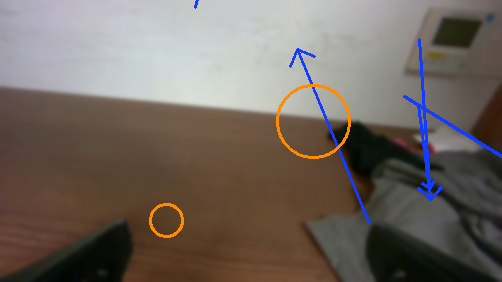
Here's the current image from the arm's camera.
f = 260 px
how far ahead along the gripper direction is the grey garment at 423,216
162 millimeters
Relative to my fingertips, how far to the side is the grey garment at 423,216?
Right 204 millimeters
